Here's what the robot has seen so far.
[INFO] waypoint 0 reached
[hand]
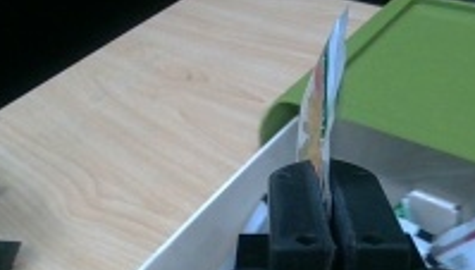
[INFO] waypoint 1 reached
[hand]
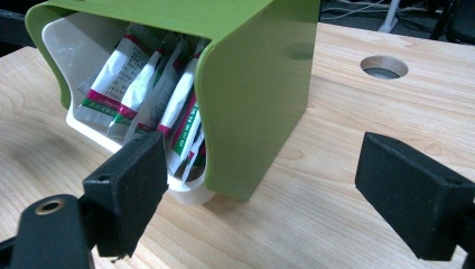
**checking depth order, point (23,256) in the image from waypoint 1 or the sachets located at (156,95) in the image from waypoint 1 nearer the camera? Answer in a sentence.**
Between the sachets located at (156,95) in the image from waypoint 1 and point (23,256) in the image from waypoint 1, the nearer to the camera turns out to be point (23,256) in the image from waypoint 1.

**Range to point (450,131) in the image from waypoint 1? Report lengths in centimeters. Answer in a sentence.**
Relative to the camera, point (450,131) in the image from waypoint 1 sits at a depth of 20.8 centimetres.

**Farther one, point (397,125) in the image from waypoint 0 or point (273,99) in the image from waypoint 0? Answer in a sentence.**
Comparing point (273,99) in the image from waypoint 0 and point (397,125) in the image from waypoint 0, the more distant object is point (273,99) in the image from waypoint 0.

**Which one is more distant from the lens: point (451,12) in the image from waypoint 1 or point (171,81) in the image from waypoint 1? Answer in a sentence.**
Comparing point (451,12) in the image from waypoint 1 with point (171,81) in the image from waypoint 1, the object at greater depth is point (451,12) in the image from waypoint 1.

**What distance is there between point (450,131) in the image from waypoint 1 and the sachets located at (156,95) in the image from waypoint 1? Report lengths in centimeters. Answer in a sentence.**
distance from point (450,131) in the image from waypoint 1 to the sachets located at (156,95) in the image from waypoint 1 is roughly 24.3 centimetres

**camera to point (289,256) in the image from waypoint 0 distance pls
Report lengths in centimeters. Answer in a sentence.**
From where the picture was taken, point (289,256) in the image from waypoint 0 is about 7.7 centimetres away.

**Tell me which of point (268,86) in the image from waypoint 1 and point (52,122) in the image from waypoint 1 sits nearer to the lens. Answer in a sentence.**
Measured from the camera, the closer of point (268,86) in the image from waypoint 1 and point (52,122) in the image from waypoint 1 is point (268,86) in the image from waypoint 1.

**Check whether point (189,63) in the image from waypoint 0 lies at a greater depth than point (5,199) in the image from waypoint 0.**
yes

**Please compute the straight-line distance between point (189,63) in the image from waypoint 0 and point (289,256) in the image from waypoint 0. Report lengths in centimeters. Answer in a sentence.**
Point (189,63) in the image from waypoint 0 and point (289,256) in the image from waypoint 0 are 48.2 centimetres apart.

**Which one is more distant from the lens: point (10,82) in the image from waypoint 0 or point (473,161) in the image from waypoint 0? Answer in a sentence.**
Between point (10,82) in the image from waypoint 0 and point (473,161) in the image from waypoint 0, the greater distance from the camera belongs to point (10,82) in the image from waypoint 0.

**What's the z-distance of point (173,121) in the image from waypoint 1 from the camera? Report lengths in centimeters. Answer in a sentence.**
Measured from the camera, point (173,121) in the image from waypoint 1 is 14.5 centimetres away.

